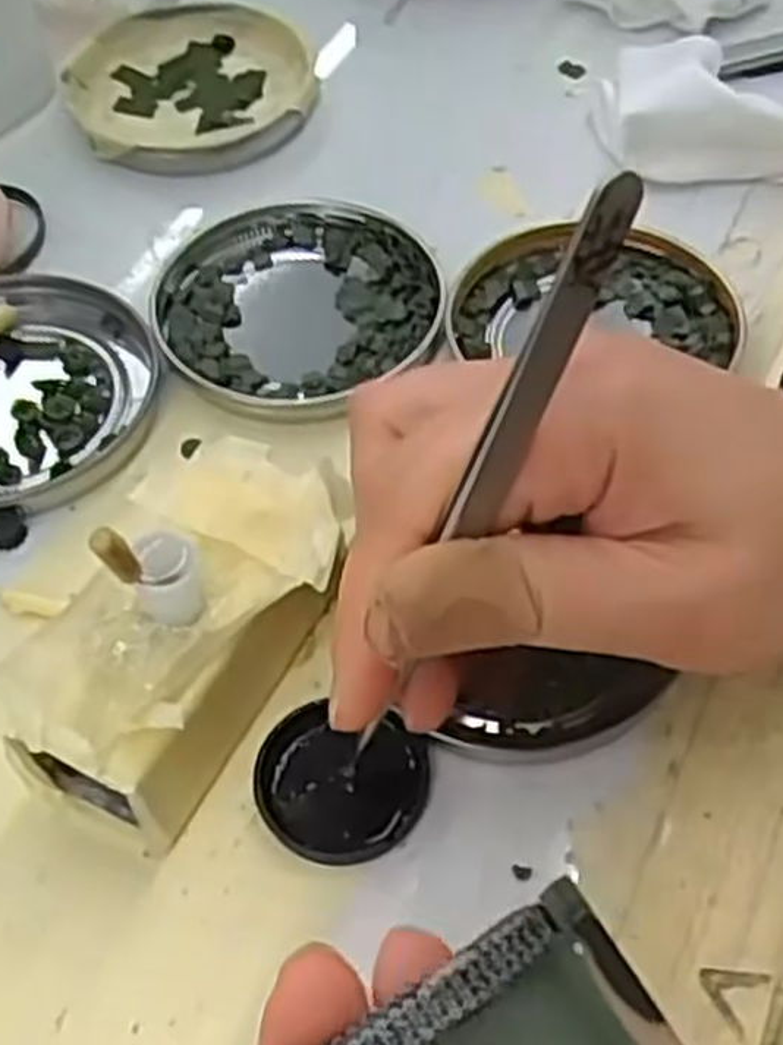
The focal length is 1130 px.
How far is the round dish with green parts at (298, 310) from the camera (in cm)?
31.8
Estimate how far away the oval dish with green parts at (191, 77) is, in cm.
37.1
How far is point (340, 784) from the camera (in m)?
0.23
